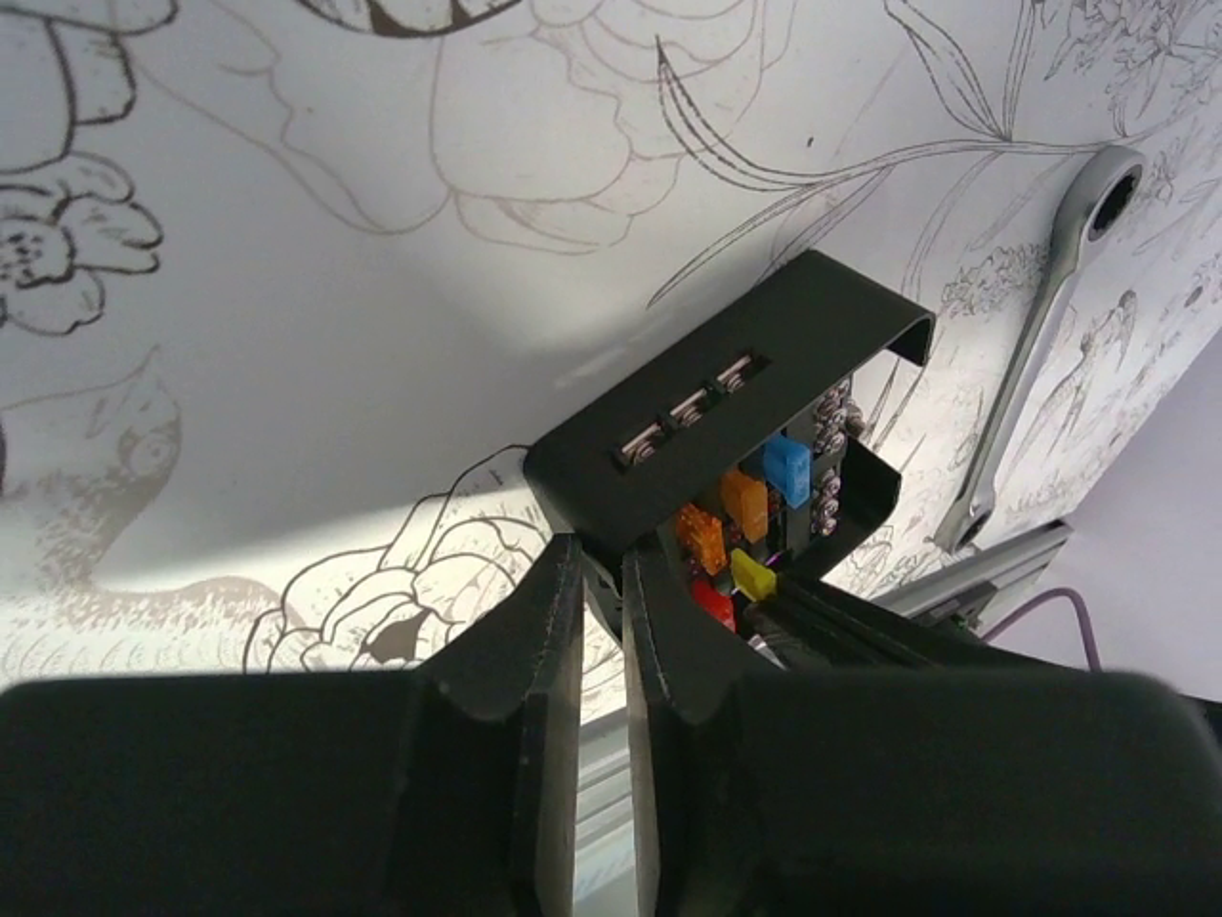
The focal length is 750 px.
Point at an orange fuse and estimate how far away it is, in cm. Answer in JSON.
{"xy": [745, 495], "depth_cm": 15.8}
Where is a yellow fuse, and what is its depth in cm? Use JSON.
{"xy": [753, 577], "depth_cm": 18.2}
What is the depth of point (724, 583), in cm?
18.1
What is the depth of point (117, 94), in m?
0.079
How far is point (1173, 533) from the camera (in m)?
0.659
